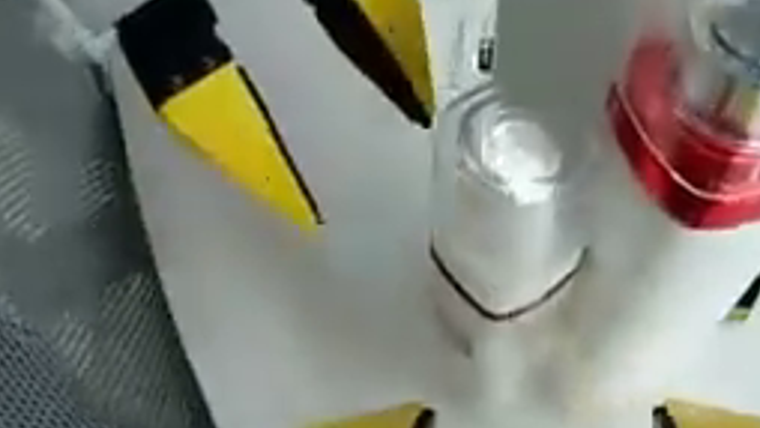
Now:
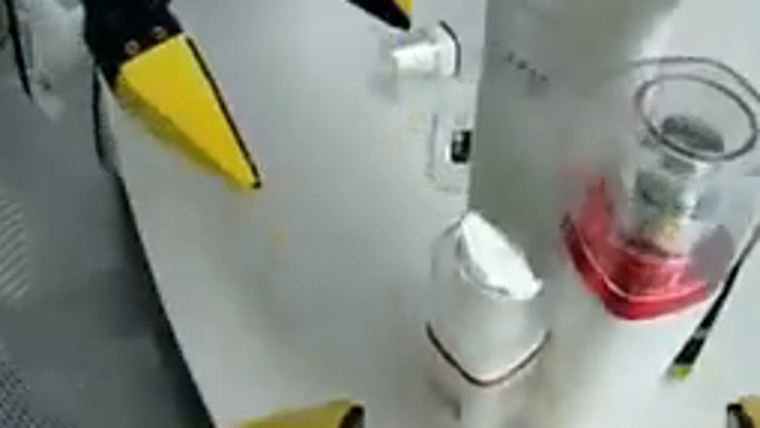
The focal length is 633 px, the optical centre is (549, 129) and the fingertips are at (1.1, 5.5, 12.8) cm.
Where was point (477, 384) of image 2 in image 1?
[491, 318]
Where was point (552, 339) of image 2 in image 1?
[590, 260]
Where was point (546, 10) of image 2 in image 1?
out of view
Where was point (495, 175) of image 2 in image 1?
[521, 47]
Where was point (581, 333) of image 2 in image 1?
[629, 252]
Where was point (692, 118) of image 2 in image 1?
out of view
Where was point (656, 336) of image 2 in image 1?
[726, 260]
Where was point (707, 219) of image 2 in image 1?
out of view
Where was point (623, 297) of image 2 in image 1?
[691, 195]
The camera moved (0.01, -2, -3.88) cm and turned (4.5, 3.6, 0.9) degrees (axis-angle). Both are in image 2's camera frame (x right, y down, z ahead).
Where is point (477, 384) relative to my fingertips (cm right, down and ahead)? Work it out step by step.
Match in image 1: (491, 318)
Lens distortion: too large to triangulate
Estimated depth ≈ 17.2 cm
Right of the camera ≈ -2.1 cm
Down from the camera ≈ 7.4 cm
Offset = (right, down, depth) − fingertips = (-2.1, 7.4, 17.2) − (1.1, 5.5, 12.8) = (-3.2, 1.9, 4.4) cm
Between the fingers? no
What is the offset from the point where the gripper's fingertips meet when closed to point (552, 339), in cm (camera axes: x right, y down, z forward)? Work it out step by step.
Match in image 1: (590, 260)
Lens distortion: too large to triangulate
Estimated depth ≈ 17.2 cm
Right of the camera ≈ 0.1 cm
Down from the camera ≈ 5.9 cm
Offset = (right, down, depth) − fingertips = (0.1, 5.9, 17.2) − (1.1, 5.5, 12.8) = (-1.0, 0.4, 4.4) cm
Between the fingers? no
